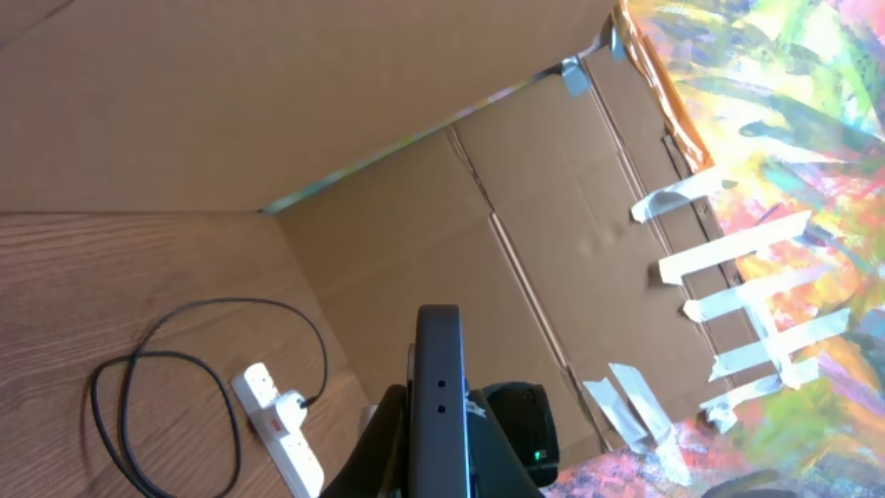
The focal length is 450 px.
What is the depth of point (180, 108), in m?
0.401
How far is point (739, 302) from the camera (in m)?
0.944
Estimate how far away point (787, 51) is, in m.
0.904
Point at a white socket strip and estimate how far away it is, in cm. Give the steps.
Pixel: (256, 392)
Edges: (264, 442), (302, 420)
Size in pixels = sqrt((302 - 264)**2 + (442 - 420)**2) = 44 px
True size ~ 5.8 cm
Depth = focal length * true size / size in pixels = 450 * 5.8 / 44 = 59.3 cm
